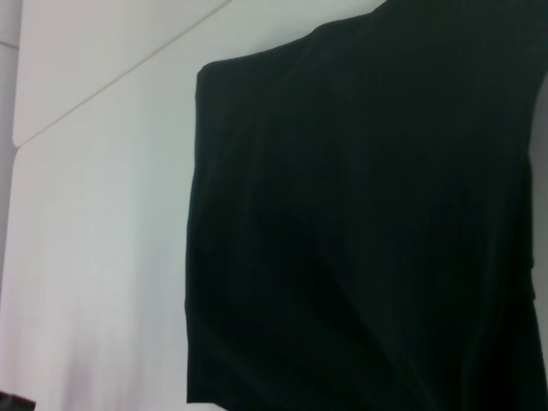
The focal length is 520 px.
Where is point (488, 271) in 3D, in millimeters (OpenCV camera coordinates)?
(100, 31, 249)

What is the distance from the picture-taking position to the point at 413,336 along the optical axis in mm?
271

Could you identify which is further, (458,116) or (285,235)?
(285,235)

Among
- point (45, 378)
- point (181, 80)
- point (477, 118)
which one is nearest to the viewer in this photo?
point (477, 118)

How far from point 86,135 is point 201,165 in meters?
0.253

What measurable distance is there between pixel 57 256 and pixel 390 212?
483 mm

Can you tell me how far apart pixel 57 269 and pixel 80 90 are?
0.731ft

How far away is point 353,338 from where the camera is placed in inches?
11.81

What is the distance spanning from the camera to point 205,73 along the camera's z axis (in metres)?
0.455

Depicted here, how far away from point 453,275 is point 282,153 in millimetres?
149

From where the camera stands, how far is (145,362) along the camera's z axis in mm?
466

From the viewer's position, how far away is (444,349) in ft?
0.852

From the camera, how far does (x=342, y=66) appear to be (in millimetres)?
334

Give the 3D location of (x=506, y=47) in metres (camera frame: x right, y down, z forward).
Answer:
(0.112, -0.078, 0.258)

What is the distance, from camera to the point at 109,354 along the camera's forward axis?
51.6cm

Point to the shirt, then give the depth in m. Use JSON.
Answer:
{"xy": [360, 223], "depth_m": 0.305}

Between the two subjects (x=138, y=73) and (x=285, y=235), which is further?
(x=138, y=73)

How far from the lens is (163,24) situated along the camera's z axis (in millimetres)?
520
